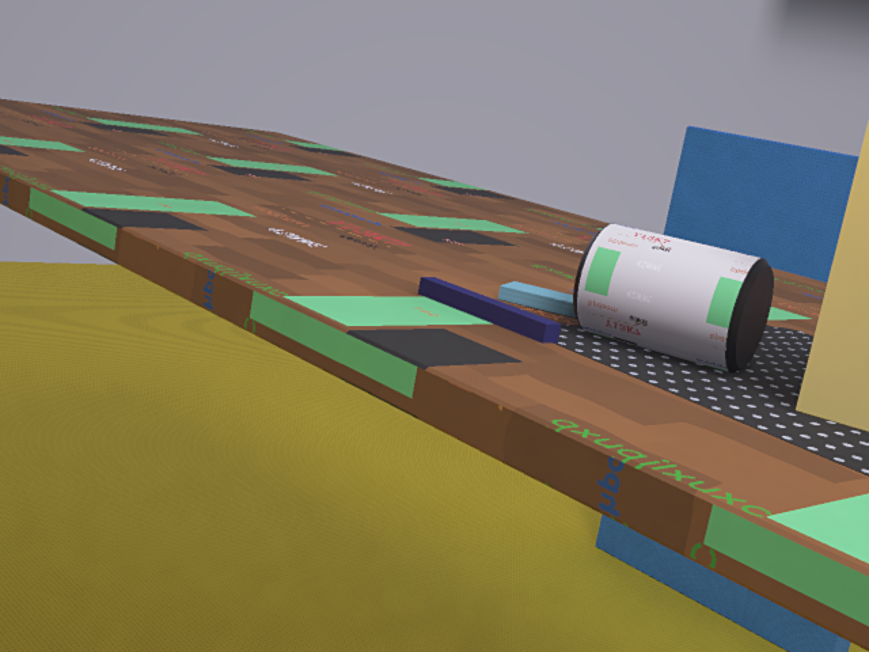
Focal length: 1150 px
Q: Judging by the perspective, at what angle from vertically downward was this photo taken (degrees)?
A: 78
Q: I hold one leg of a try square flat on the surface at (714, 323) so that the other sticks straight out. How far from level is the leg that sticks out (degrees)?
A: 7
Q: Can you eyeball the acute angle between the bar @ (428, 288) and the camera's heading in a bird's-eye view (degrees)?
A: 43
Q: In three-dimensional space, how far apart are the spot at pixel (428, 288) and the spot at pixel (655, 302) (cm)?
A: 16
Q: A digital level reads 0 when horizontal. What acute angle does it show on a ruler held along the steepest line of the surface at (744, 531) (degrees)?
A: 90
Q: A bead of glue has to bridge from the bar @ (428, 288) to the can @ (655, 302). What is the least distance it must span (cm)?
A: 3
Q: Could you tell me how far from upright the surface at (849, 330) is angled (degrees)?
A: 0
